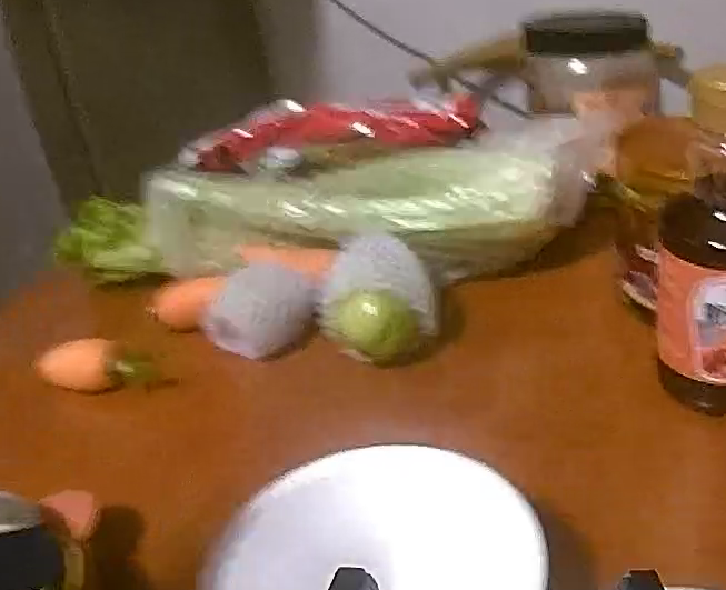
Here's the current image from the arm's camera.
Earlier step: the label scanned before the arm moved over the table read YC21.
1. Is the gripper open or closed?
The gripper looks open, with its two dark tips apart at the bottom edge of the view.
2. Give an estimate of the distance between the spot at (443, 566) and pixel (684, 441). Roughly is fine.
139mm
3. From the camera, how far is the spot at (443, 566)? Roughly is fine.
200mm
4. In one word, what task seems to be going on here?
Tidying
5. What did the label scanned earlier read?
The label scanned earlier read YC21.
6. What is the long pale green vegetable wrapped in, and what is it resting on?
It is wrapped in clear plastic and resting on the brown table.
